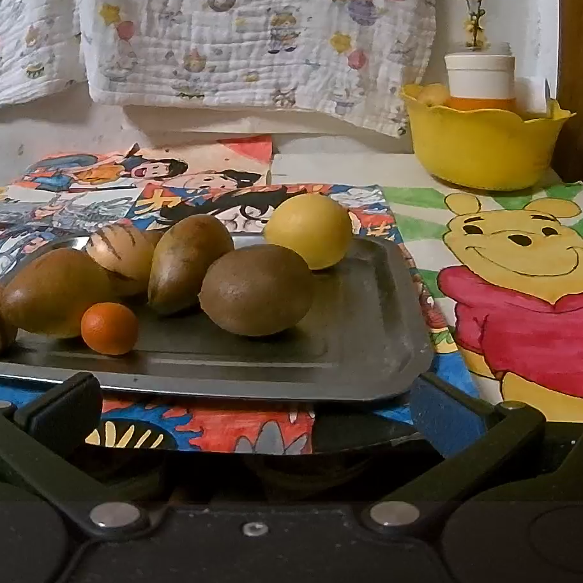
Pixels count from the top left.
Operator: The rough brown kiwi-like fruit at (258, 290) — how wide is it in reality? Answer in a sentence.
Robot: That'd be about 2.5 inches.
Operator: What is the Euclidean distance between the yellow plastic bowl at (472, 149) and the grey metal tray at (362, 345)? Answer in a sentence.
Robot: They're about 11.6 inches apart.
